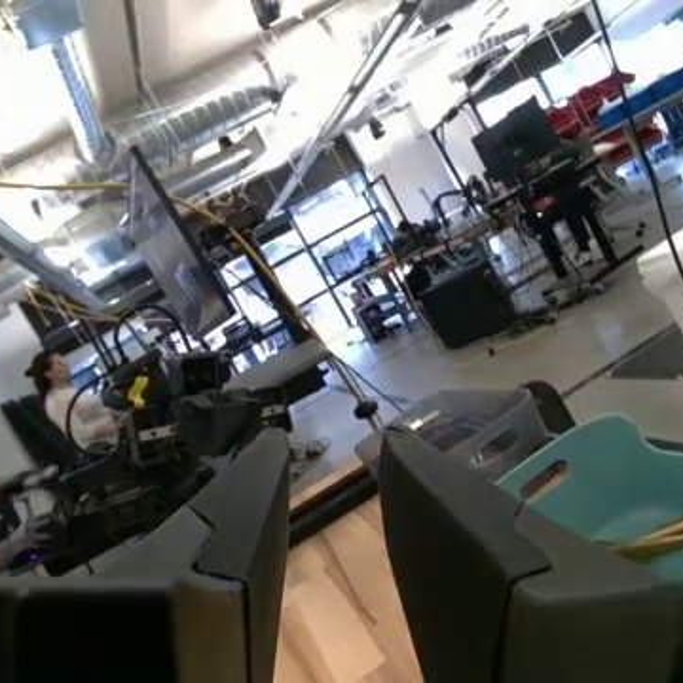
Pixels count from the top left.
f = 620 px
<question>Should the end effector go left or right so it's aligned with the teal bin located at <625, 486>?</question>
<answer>right</answer>
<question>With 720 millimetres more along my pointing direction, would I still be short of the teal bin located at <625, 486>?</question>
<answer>no</answer>
